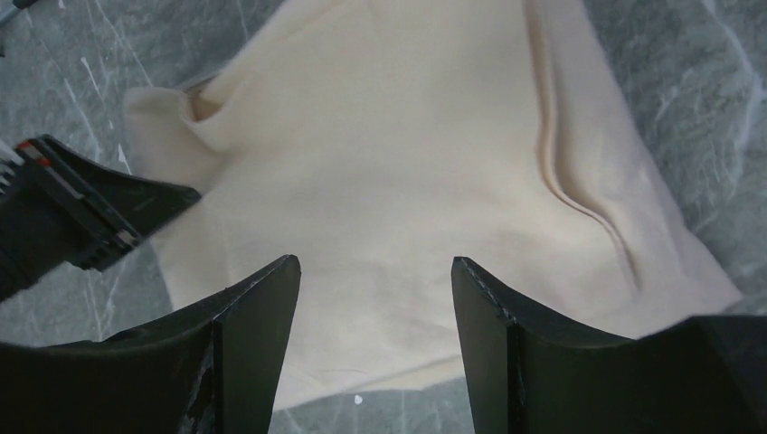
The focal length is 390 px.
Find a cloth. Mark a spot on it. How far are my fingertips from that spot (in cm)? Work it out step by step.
Where the fingertips would meet: at (375, 264), depth ~ 14.9 cm
Cloth: at (406, 137), depth ~ 32.0 cm
Forward = object depth - fingertip depth = 32.0 - 14.9 = 17.1 cm
Right of the fingertips ~ 1.9 cm
Down from the fingertips ~ -8.2 cm
Straight-line distance = sqrt(forward**2 + right**2 + down**2) = sqrt(17.1**2 + 1.9**2 + (-8.2)**2) = 19.1 cm
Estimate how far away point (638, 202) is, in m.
0.279
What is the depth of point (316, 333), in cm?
36.1
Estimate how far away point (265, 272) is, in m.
0.123
